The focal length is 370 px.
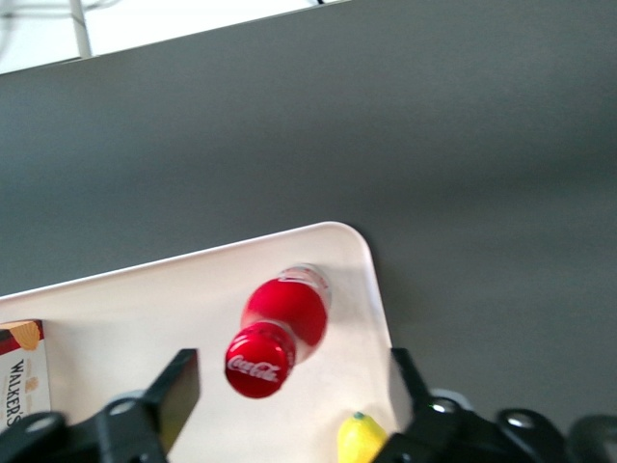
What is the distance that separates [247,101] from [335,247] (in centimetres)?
15.3

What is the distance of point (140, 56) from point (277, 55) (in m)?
0.128

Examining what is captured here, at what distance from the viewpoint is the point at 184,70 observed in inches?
13.33

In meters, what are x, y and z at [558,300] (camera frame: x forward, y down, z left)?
(0.318, 0.059, -0.212)

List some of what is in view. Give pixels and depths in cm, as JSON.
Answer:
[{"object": "yellow lemon", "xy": [360, 440], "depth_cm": 28.7}, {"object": "flat cream-beige tray", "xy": [145, 300], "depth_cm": 33.4}, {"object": "small slim red coke bottle", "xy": [279, 334], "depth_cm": 15.7}]

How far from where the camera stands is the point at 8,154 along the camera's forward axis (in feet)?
1.128

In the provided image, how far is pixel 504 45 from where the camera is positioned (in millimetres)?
326

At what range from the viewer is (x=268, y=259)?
0.330m

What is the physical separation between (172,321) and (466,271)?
26.4cm

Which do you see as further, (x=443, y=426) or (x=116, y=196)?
(x=116, y=196)

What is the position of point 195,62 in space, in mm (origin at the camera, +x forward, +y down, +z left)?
(338, -156, 108)

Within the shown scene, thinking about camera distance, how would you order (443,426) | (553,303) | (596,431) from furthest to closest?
1. (553,303)
2. (596,431)
3. (443,426)

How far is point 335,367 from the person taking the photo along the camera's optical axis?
1.062 ft

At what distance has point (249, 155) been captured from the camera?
33.4cm

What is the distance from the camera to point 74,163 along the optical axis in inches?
13.42

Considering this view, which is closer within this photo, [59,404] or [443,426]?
[443,426]

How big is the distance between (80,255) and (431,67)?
1.183 ft

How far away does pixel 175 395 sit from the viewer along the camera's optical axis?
121 mm
